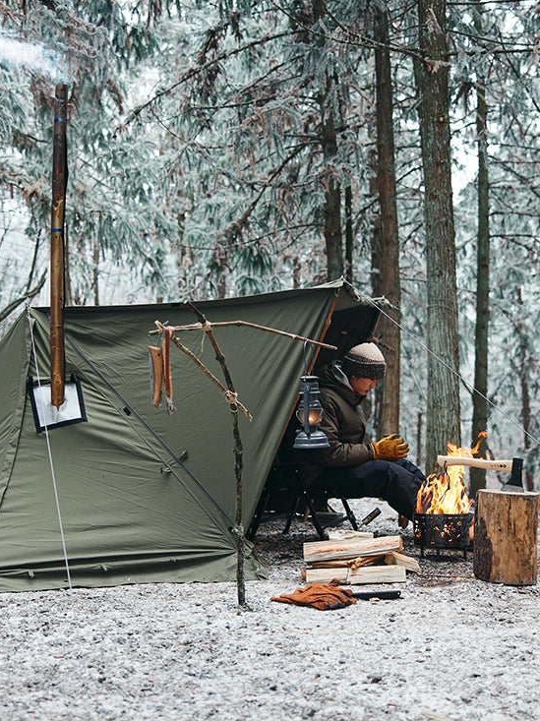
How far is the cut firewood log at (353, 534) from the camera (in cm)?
509.0
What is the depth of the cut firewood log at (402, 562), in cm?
490.6
